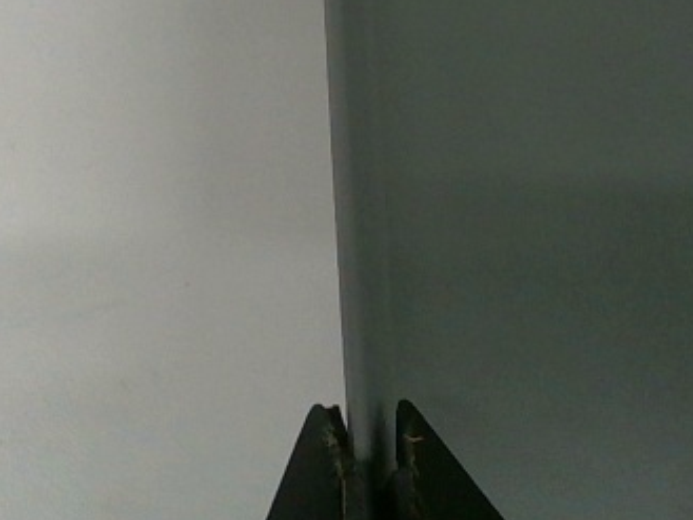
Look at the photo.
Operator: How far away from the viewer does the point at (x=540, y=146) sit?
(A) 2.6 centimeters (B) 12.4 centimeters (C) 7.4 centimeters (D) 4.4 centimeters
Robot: (B)
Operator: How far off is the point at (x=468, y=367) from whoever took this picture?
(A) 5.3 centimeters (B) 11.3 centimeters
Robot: (B)
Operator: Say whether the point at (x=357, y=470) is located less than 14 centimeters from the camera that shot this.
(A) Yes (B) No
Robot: (A)
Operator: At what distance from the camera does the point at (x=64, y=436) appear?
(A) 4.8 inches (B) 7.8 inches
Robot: (B)
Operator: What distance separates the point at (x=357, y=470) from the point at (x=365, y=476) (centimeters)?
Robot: 0.1 centimeters
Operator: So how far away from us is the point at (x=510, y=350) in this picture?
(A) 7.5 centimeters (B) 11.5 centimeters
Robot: (B)
